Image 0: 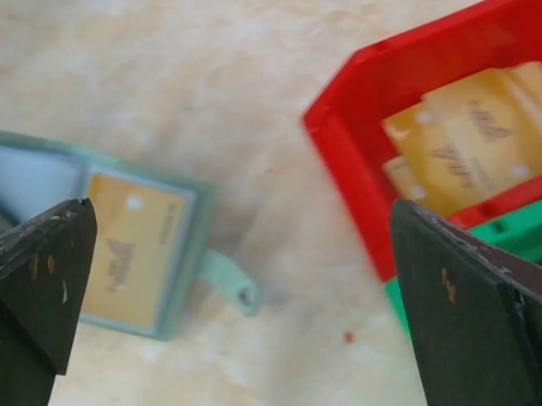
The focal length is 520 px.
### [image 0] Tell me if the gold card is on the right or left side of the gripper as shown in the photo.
Left.

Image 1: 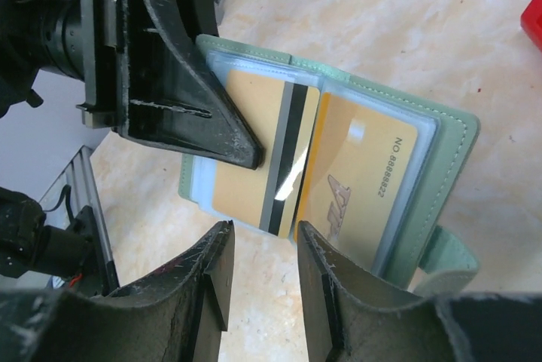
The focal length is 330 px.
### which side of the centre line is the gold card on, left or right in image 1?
Right.

